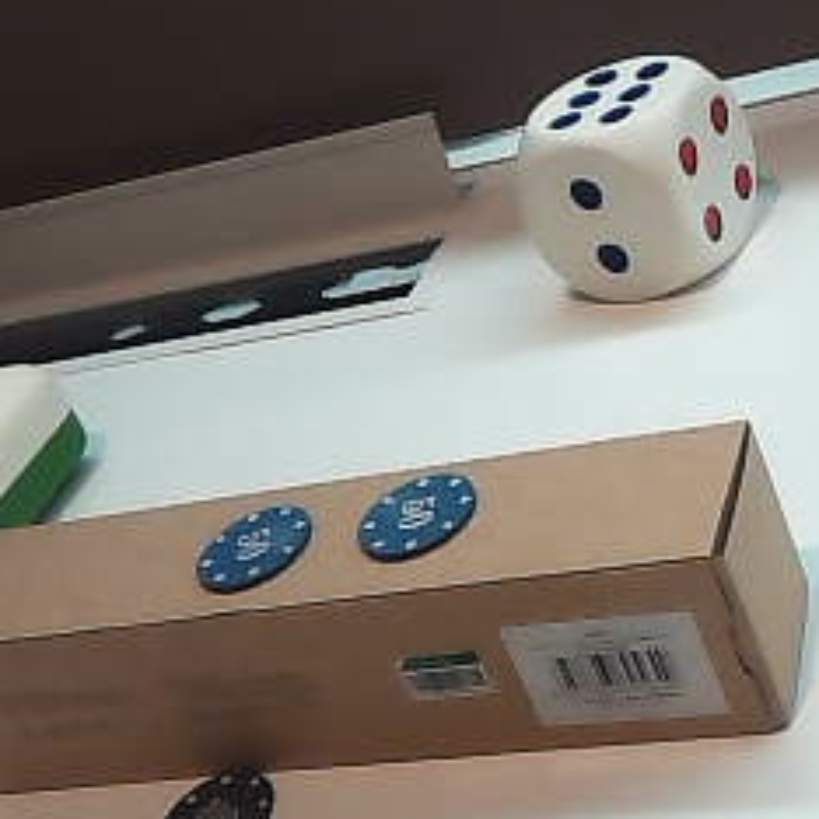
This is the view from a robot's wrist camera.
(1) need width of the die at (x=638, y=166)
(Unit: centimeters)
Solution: 10.6 cm
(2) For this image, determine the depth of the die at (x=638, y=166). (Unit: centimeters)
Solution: 66.1 cm
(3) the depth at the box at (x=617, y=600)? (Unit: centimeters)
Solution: 44.7 cm
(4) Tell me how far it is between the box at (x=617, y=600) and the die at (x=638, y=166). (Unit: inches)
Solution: 10.5 in
